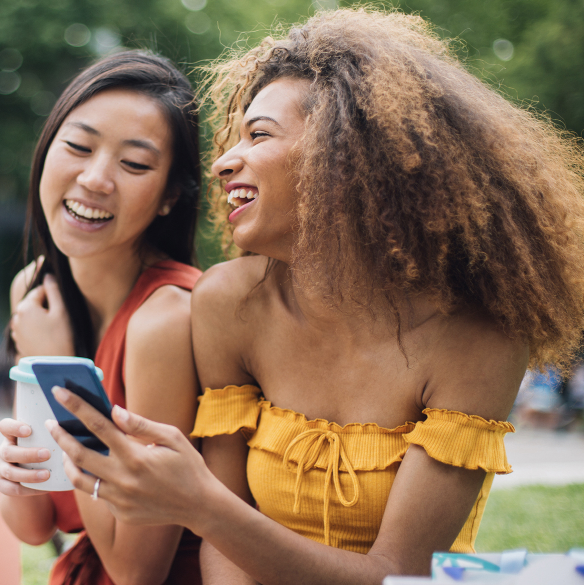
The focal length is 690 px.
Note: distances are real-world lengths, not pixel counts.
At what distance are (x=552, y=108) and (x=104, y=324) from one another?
416 inches

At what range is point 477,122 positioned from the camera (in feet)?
5.69

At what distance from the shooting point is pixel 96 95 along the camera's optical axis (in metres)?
2.36

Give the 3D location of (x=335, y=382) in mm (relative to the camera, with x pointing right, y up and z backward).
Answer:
(116, -241, -1833)

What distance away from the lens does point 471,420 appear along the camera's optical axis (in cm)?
164

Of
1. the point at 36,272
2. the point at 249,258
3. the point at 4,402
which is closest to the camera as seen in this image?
the point at 249,258

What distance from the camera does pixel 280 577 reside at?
4.68 feet

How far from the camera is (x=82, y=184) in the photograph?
2.28 metres

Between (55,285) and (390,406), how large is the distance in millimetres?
1504

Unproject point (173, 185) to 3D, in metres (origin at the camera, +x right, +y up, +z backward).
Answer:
(-0.43, 0.38, -2.49)

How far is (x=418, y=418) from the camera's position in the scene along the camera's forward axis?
69.7 inches

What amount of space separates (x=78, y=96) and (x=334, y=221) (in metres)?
1.19

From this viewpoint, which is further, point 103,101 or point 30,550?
point 30,550

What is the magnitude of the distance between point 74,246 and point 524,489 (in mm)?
4139

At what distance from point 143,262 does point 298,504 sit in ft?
3.84

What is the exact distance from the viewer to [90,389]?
1.24 metres

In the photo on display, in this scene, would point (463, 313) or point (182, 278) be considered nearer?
point (463, 313)

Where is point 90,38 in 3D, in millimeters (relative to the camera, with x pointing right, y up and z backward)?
(-5206, 6558, -17930)

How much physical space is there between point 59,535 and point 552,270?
9.08ft

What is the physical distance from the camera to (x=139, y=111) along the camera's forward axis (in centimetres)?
233

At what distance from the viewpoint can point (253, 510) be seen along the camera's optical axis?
1.39m

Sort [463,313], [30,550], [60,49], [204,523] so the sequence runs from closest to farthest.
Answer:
1. [204,523]
2. [463,313]
3. [30,550]
4. [60,49]

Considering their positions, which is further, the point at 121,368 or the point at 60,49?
the point at 60,49
